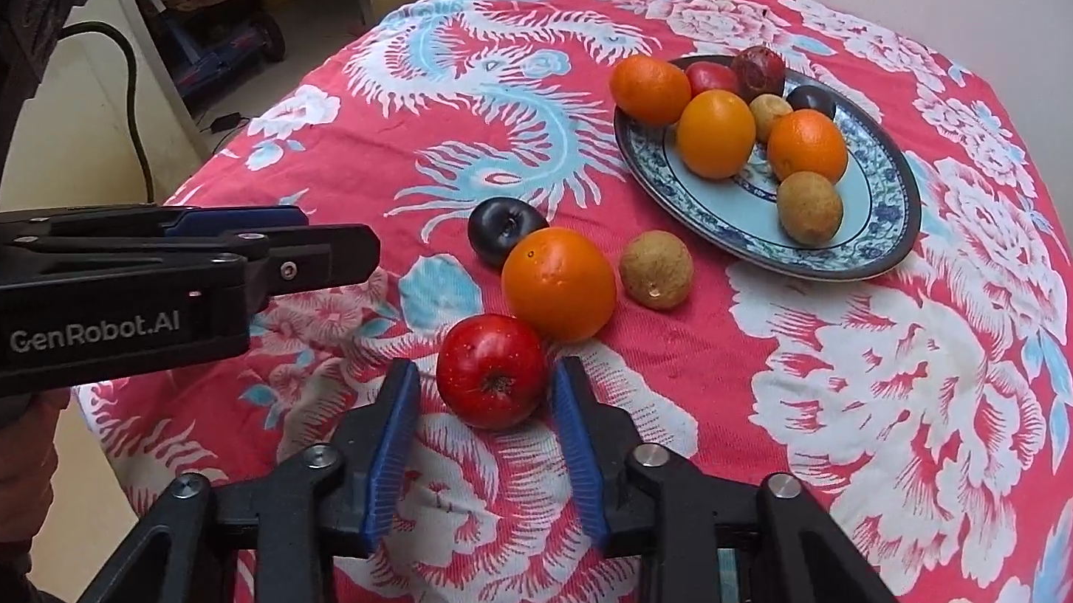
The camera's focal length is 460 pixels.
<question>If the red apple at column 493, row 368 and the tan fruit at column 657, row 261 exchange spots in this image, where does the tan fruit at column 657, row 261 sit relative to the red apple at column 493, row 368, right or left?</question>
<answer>Left.</answer>
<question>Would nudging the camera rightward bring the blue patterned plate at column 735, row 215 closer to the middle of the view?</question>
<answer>Yes.</answer>
